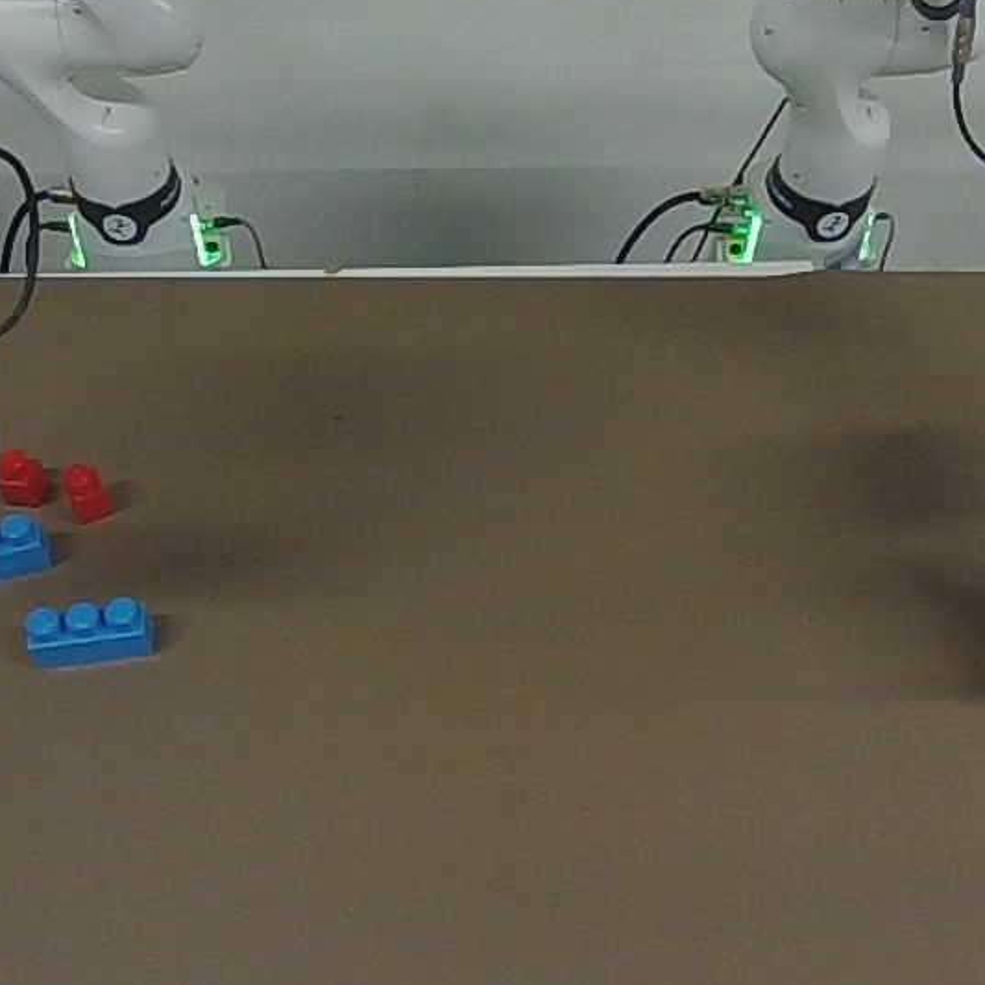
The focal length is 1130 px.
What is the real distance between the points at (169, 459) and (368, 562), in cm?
23.1
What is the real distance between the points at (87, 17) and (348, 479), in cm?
50.3
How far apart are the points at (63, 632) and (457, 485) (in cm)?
37.3
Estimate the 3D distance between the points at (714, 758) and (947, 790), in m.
0.18
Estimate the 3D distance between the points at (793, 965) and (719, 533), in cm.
38.0
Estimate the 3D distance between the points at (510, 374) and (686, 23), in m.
0.84
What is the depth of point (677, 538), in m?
1.05
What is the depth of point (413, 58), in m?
1.74
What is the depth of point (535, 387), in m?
1.15
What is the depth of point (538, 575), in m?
1.02
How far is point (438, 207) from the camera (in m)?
1.97
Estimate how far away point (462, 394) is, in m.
1.15
